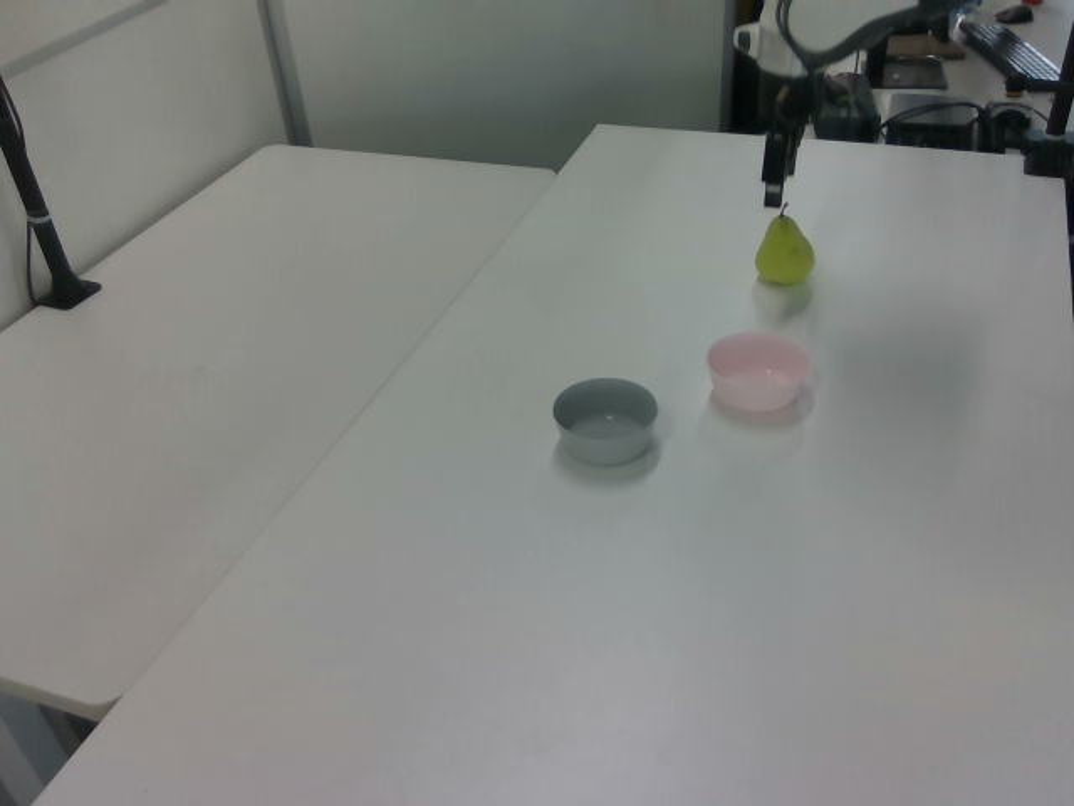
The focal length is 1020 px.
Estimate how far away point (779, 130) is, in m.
1.241
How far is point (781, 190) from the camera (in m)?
1.276
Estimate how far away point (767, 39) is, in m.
1.181
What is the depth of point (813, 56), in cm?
106.5
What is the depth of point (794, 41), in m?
1.066
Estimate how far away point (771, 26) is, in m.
1.170
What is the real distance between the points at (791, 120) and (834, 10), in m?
0.215
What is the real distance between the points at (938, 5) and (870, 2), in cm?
6.5
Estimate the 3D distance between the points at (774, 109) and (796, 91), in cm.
3.4
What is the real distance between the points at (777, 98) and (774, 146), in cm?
5.7
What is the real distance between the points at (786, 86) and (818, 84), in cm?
3.7
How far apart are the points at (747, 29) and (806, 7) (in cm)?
20.1
